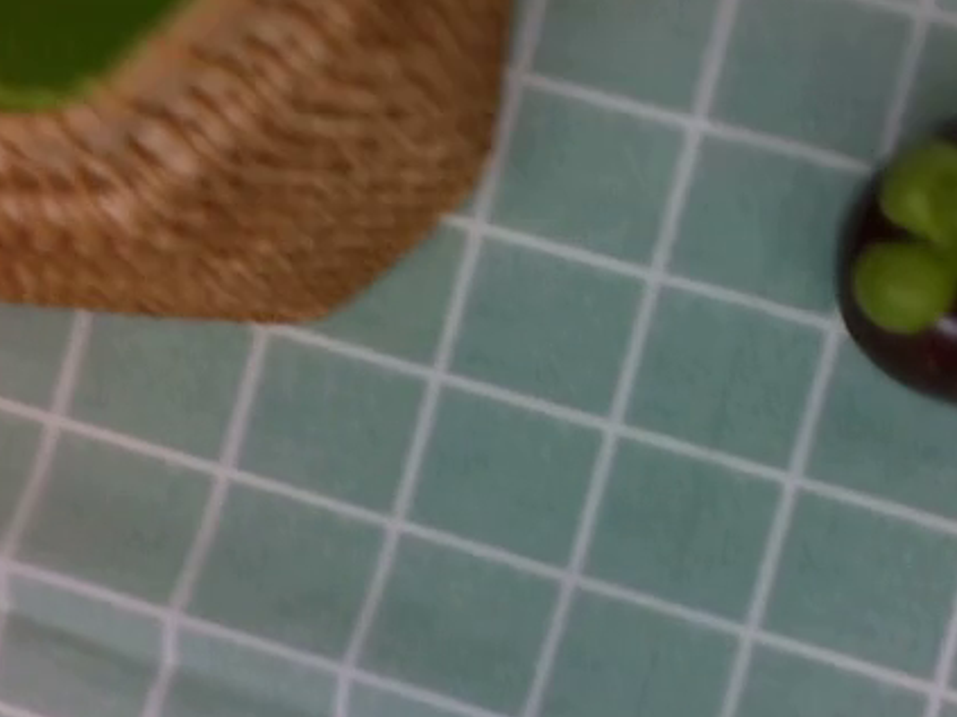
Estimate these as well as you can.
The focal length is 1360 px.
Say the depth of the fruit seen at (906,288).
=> 29.2 centimetres
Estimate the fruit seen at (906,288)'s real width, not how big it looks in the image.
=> 2.2 centimetres
